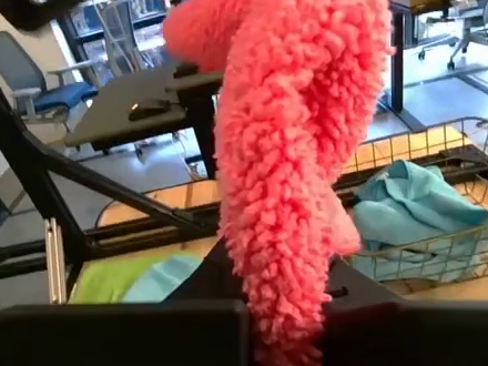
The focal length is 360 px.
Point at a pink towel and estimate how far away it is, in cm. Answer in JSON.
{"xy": [285, 26], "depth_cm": 7.3}
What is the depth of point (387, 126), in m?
2.519
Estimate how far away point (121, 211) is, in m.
0.742
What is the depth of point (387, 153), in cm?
70.2
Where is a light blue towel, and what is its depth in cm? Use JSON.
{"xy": [410, 210], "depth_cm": 45.2}
